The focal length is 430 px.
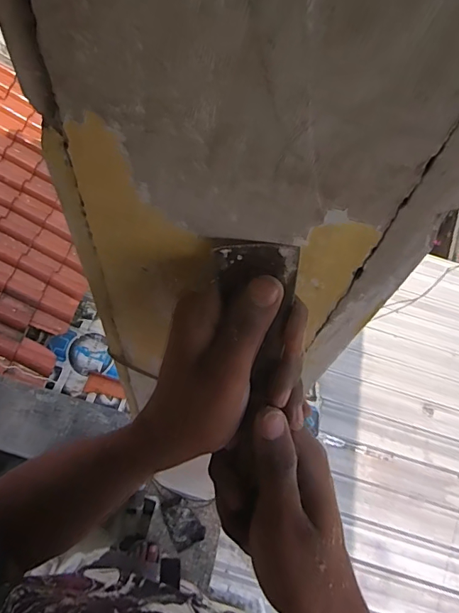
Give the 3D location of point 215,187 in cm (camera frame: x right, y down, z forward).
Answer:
(-0.7, -5.7, 19.9)

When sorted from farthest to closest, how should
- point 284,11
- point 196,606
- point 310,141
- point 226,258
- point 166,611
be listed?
point 196,606 > point 166,611 > point 226,258 > point 310,141 > point 284,11

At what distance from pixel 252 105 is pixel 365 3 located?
0.160 ft

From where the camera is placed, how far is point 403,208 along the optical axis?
188mm

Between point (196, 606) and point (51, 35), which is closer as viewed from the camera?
point (51, 35)

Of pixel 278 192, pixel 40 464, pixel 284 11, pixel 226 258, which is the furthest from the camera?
pixel 40 464

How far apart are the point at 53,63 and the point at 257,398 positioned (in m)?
0.20

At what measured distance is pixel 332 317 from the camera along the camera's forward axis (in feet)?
0.91

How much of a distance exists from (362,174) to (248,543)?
207 mm

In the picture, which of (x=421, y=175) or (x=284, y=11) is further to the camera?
(x=421, y=175)

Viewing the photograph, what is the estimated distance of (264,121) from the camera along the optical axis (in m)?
0.16

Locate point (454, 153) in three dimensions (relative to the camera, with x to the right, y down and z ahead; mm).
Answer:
(81, -56, 158)

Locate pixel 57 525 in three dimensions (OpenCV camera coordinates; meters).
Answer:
(-0.138, 0.172, 0.353)

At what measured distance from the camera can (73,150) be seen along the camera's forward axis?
195 mm

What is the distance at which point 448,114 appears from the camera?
0.14m

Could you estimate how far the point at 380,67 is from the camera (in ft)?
0.45

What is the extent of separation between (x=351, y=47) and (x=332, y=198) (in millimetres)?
68

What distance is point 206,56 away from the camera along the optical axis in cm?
14.3

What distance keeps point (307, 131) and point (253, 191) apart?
42mm

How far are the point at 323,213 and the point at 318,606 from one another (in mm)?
201

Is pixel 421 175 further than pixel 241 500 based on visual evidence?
No

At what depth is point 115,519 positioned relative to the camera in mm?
2086

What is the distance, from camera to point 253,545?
256mm
